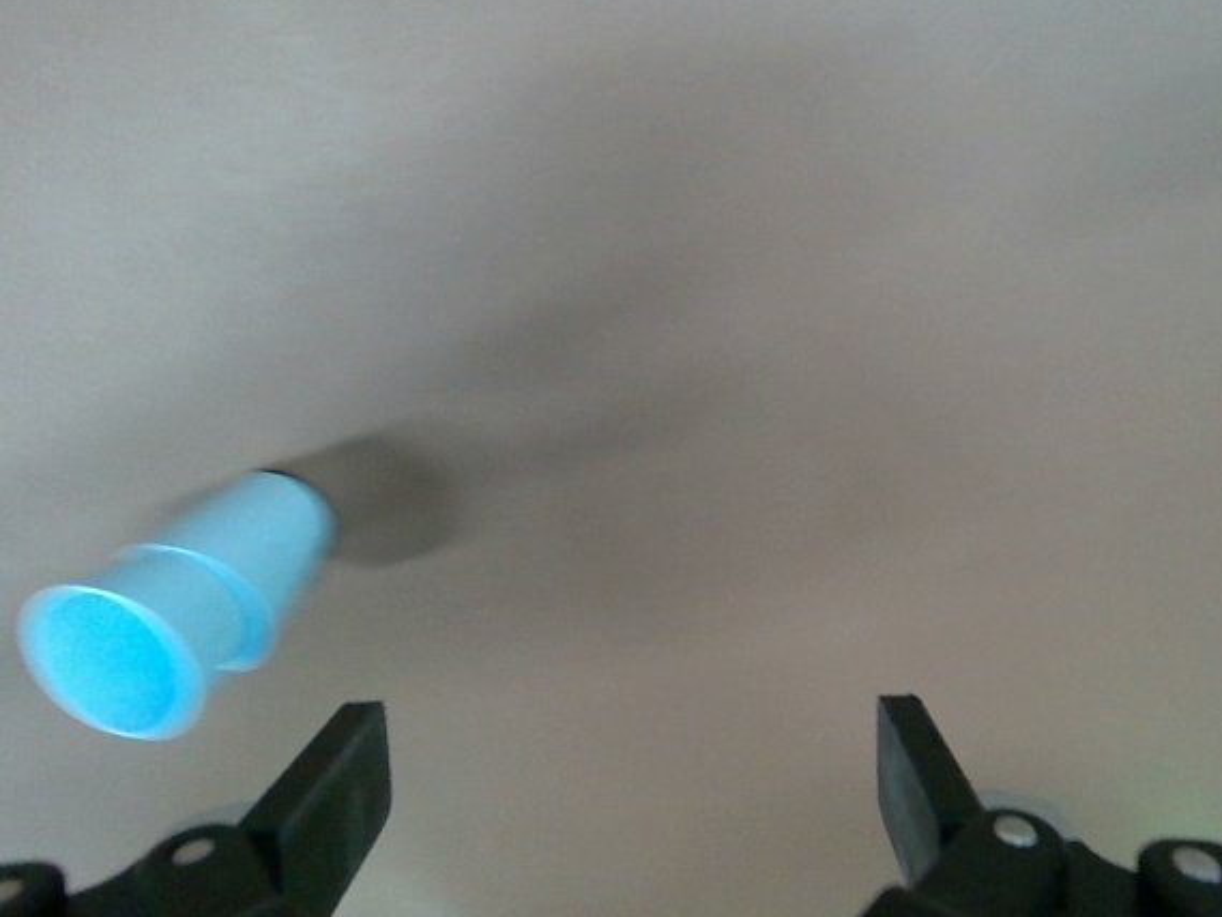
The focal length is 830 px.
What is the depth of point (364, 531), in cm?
46.3
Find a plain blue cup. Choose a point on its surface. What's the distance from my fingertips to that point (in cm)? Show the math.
Where the fingertips would meet: at (637, 707), depth ≈ 16.4 cm
Plain blue cup: at (132, 647), depth ≈ 36.5 cm
Forward = object depth - fingertip depth = 36.5 - 16.4 = 20.1 cm
Right of the fingertips ≈ -23.8 cm
Down from the fingertips ≈ 4.8 cm
Straight-line distance = √(forward² + right² + down²) = √(20.1² + (-23.8)² + 4.8²) = 31.5 cm
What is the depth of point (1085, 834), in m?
0.498
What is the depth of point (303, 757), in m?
0.126
